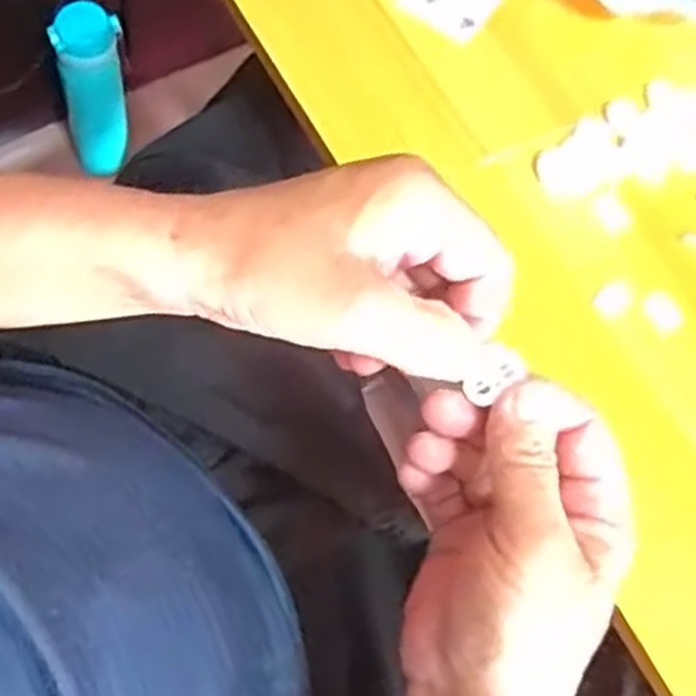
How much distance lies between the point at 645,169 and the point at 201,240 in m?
0.290

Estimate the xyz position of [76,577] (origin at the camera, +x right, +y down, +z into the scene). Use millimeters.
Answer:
(-91, 77, 270)

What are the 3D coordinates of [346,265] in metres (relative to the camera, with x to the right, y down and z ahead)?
(-0.002, -0.027, 0.281)

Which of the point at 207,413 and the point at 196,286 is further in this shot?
the point at 207,413

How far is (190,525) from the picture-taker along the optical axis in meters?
0.343

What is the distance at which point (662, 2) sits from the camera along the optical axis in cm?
51.6

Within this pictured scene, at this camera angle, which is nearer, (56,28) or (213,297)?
(213,297)

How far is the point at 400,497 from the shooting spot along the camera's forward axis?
0.450 m

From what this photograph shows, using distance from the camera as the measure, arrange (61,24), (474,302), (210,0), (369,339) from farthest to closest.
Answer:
(210,0) > (61,24) > (474,302) > (369,339)

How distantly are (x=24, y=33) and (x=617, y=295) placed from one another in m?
0.685

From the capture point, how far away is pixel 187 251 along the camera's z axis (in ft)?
0.952

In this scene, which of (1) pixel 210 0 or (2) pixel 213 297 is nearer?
(2) pixel 213 297

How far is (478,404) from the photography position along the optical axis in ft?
1.043

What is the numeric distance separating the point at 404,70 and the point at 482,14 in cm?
6.2

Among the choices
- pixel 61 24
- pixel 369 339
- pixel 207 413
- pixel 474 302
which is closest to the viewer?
pixel 369 339

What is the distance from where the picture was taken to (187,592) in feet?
1.015

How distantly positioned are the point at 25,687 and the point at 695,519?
31.5cm

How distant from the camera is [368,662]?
0.406 meters

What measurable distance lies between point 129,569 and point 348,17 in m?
0.337

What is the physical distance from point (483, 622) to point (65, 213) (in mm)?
203

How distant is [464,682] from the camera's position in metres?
0.292

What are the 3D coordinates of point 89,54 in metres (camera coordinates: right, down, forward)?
(-0.253, -0.288, 0.796)

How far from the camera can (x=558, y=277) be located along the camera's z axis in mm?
447
